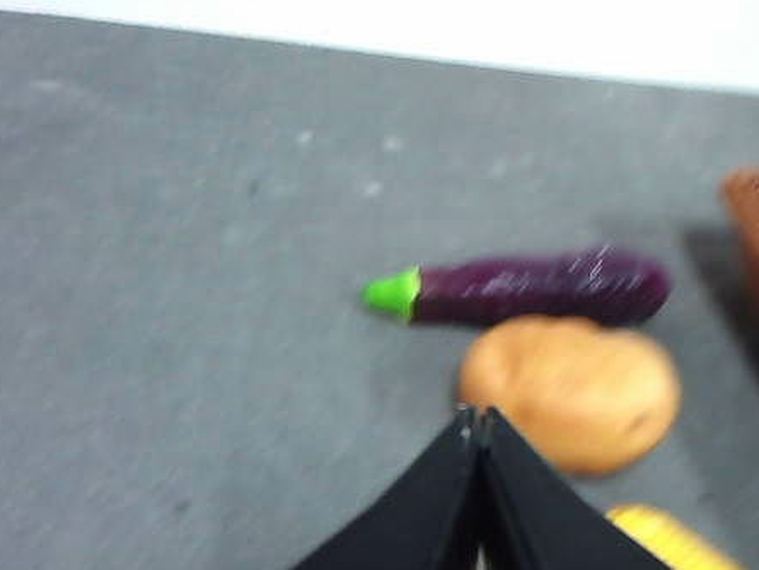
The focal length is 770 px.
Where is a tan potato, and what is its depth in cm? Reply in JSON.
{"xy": [592, 393], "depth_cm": 31.0}
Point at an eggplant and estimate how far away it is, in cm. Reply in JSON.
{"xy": [608, 284], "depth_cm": 41.4}
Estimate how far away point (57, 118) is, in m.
0.526
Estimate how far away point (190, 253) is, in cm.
42.8
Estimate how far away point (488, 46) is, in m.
0.744
